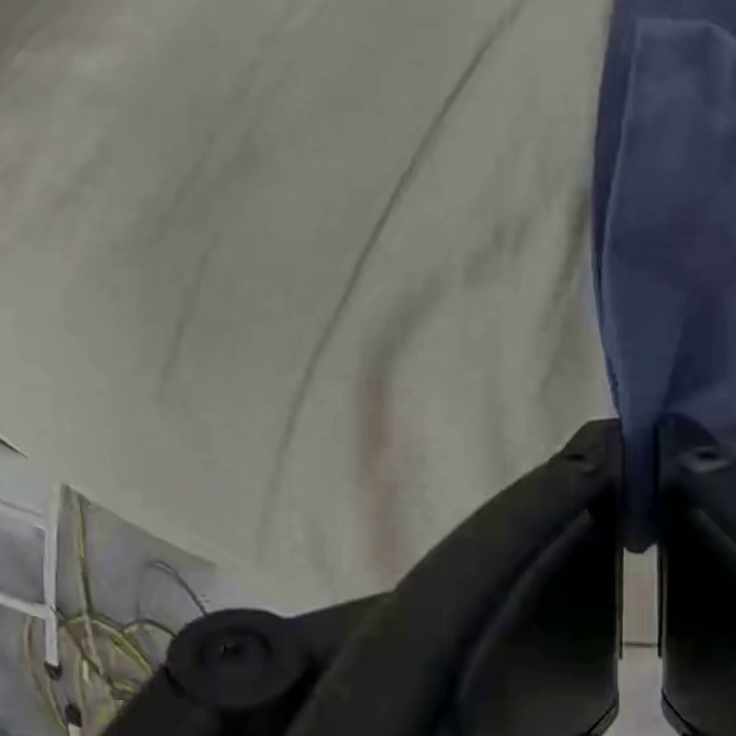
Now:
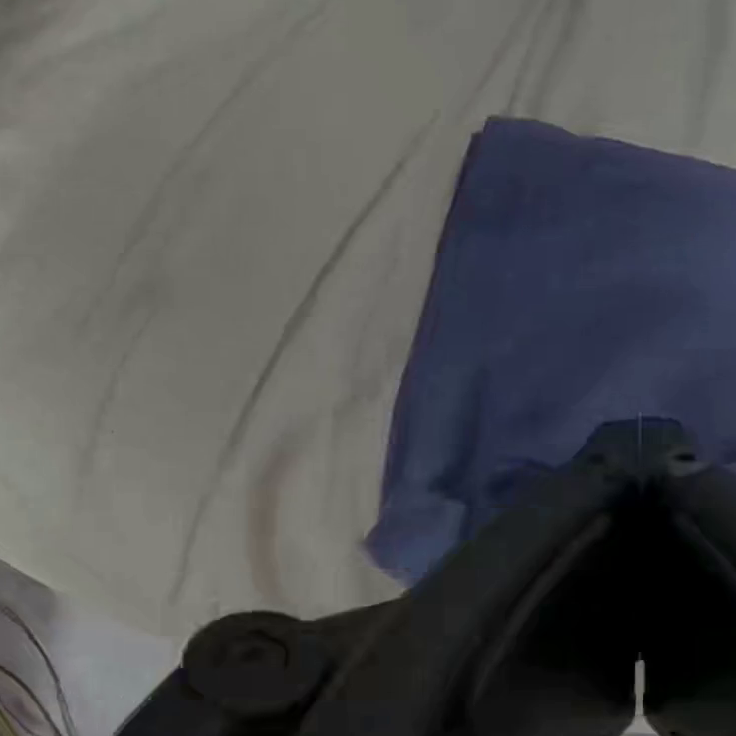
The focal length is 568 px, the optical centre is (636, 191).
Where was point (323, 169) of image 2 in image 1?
[441, 0]
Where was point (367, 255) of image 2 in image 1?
[500, 79]
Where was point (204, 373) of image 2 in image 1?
[304, 245]
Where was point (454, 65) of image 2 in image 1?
out of view
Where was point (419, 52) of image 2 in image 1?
out of view
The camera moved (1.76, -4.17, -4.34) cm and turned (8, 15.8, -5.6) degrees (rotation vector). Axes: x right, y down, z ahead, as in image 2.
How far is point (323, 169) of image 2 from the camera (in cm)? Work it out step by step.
Same point in image 1: (441, 0)
Lens distortion: too large to triangulate
Depth ≈ 21.0 cm
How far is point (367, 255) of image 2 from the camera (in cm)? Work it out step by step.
Same point in image 1: (500, 79)
Lens distortion: too large to triangulate
Depth ≈ 19.8 cm
